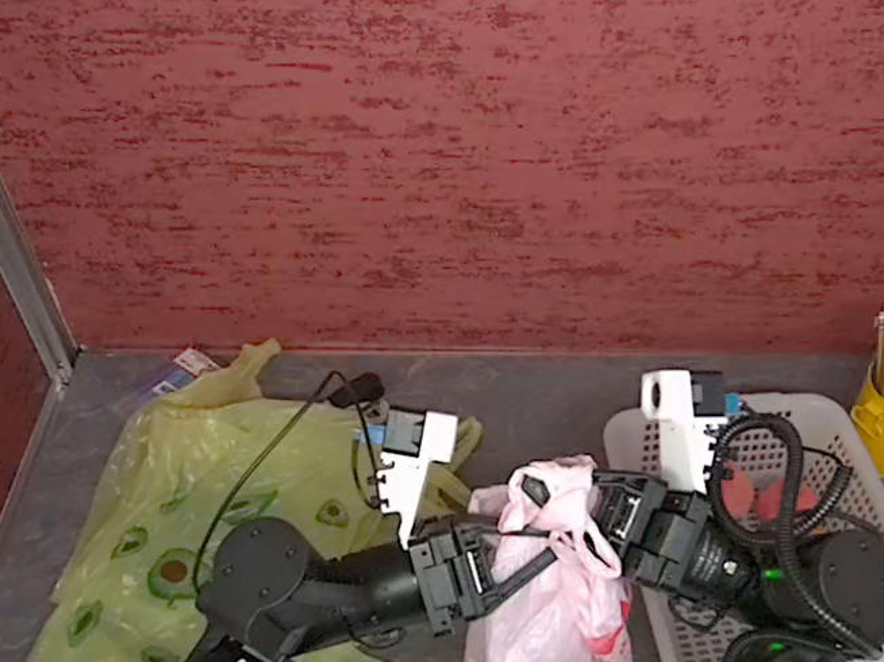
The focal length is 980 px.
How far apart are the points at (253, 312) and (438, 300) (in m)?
0.236
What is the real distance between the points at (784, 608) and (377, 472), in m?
0.270
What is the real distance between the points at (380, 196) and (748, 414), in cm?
58.1
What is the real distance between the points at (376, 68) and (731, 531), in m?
0.599
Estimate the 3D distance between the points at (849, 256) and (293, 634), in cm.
83.0
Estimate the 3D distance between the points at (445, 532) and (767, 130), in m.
0.639
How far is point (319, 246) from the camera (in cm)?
113.8
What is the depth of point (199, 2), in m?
0.915
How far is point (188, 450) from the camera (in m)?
1.017
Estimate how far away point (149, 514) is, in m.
1.004
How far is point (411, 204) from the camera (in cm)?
108.8
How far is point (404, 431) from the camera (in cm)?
63.3
